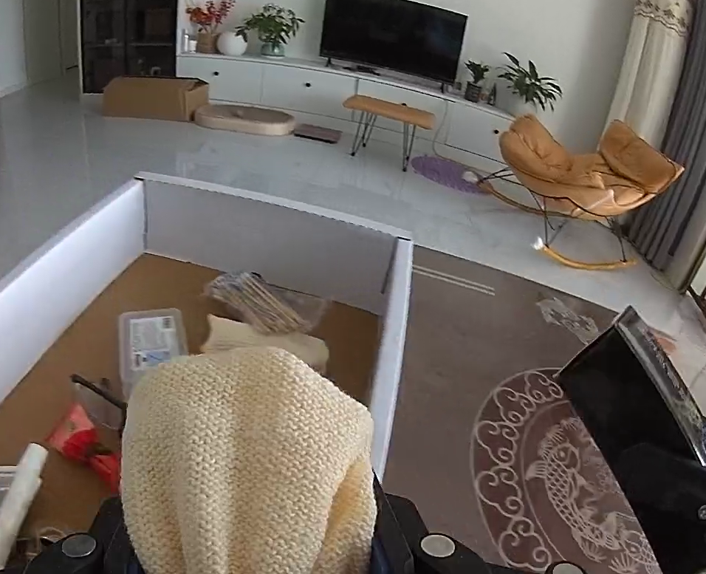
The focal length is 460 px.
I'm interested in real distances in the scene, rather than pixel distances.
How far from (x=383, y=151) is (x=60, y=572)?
2.787m

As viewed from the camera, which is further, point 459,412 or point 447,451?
point 459,412

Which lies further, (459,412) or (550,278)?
(550,278)

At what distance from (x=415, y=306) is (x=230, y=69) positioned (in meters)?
2.740

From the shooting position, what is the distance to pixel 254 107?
2.787 m

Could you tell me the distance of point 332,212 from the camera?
46.8cm

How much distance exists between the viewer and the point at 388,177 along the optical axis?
93.51 inches

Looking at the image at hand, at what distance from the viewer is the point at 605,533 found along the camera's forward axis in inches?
13.20

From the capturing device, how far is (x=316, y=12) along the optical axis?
8.552 ft

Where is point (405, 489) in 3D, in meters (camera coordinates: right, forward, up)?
(0.047, 0.337, -0.158)

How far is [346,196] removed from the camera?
6.863ft

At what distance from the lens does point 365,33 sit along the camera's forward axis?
2.628 meters

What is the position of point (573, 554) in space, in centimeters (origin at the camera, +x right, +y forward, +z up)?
(20.7, 31.4, -21.7)

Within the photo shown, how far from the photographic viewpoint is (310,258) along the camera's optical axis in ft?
1.600

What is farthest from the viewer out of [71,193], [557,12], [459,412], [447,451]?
[557,12]

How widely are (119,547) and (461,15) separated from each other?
310.5cm

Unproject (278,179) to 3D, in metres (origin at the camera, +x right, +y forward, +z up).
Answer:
(-0.341, 2.109, 0.514)

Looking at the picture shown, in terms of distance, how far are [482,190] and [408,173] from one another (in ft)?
1.378

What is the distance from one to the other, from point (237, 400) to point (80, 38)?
147.20 inches

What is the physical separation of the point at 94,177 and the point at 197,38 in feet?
4.808

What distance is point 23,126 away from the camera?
2.416 meters

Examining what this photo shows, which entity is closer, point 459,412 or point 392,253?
point 459,412

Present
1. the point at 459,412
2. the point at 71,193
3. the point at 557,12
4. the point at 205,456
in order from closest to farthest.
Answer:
the point at 205,456 → the point at 459,412 → the point at 71,193 → the point at 557,12
